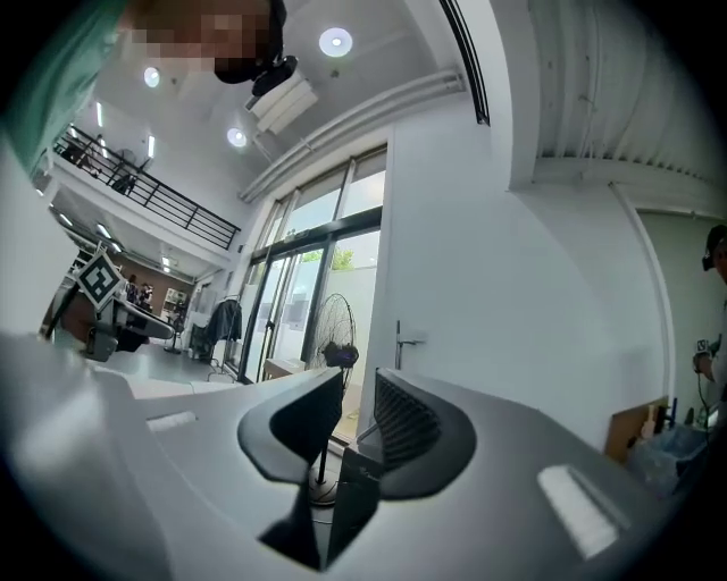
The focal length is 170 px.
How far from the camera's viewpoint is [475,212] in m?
1.12

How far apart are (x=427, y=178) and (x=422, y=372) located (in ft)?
5.56

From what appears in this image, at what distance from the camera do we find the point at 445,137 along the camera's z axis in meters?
1.53

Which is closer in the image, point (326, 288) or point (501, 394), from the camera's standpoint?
point (501, 394)

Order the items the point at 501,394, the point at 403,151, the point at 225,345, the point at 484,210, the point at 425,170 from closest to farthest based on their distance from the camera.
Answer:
the point at 501,394 < the point at 484,210 < the point at 425,170 < the point at 403,151 < the point at 225,345

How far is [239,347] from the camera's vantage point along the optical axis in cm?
259.4

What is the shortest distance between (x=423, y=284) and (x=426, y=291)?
57 mm

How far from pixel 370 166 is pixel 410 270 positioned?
2333 millimetres

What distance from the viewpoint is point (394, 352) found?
1106 millimetres

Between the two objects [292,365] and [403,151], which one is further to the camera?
[403,151]

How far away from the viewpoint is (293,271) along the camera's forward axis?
250.1 cm

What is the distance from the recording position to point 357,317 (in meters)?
1.69

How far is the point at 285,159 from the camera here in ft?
10.27

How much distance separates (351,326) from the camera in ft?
5.46

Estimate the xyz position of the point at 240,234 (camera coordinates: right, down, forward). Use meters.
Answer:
(-3.048, -1.241, 3.841)

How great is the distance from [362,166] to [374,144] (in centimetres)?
49.5

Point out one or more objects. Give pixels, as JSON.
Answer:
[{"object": "machine", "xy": [347, 500]}]

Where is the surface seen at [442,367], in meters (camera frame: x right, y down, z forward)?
(0.514, 0.518, 0.920)
